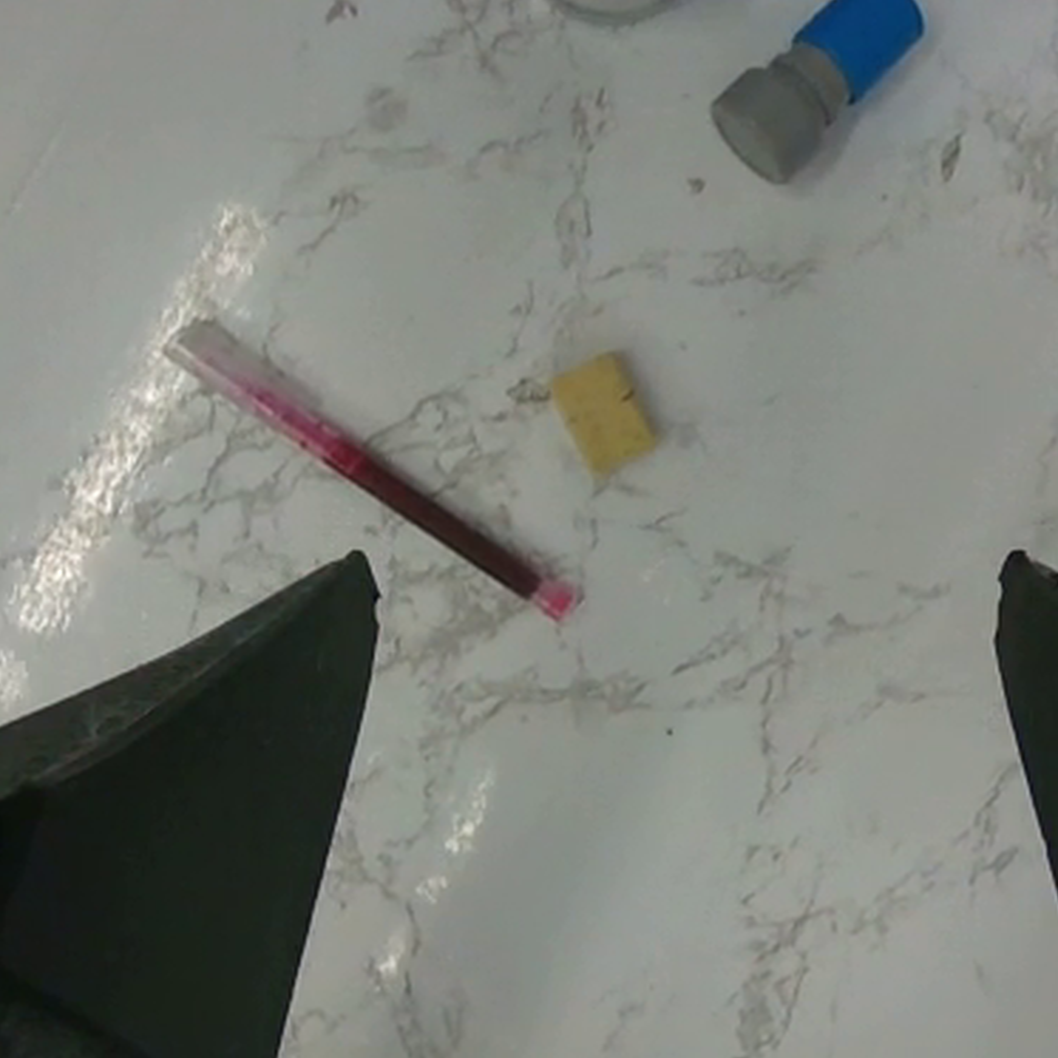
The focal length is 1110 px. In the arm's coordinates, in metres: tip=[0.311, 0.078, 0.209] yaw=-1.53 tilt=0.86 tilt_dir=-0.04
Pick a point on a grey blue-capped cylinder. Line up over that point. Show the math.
Grey blue-capped cylinder: pixel (772, 114)
Going straight down, the gripper lands at: (628, 497)
Error right in the picture ≈ 0.042 m
Error up in the picture ≈ 0.113 m
Picture right, in the arm's axes = (cos(yaw), sin(yaw)) = (cos(-1.53), sin(-1.53)) = (0.041, -0.999)
Picture up, in the arm's axes = (-sin(yaw), cos(yaw)) = (0.999, 0.041)
Move = error right × picture right + error up × picture up = 0.042 × (0.041, -0.999) + 0.113 × (0.999, 0.041) = (0.115, -0.037) m
New position = tip + move = (0.311, 0.078) + (0.115, -0.037) = (0.426, 0.041) m
Length of the move = √(0.115² + (-0.037)²) = 0.121 m
Already lined up (within 0.02 m)? 0.121 ≥ 0.02, so no
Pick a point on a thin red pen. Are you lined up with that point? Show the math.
Thin red pen: pixel (205, 350)
Going straight down, the gripper lands at: (628, 497)
Error right in the picture ≈ -0.126 m
Error up in the picture ≈ 0.045 m
Picture right, in the arm's axes = (cos(yaw), sin(yaw)) = (cos(-1.53), sin(-1.53)) = (0.041, -0.999)
Picture up, in the arm's axes = (-sin(yaw), cos(yaw)) = (0.999, 0.041)
Move = error right × picture right + error up × picture up = -0.126 × (0.041, -0.999) + 0.045 × (0.999, 0.041) = (0.040, 0.128) m
New position = tip + move = (0.311, 0.078) + (0.040, 0.128) = (0.351, 0.206) m
Length of the move = √(0.040² + 0.128²) = 0.134 m
Lined up (within 0.02 m)? 0.134 ≥ 0.02, so no
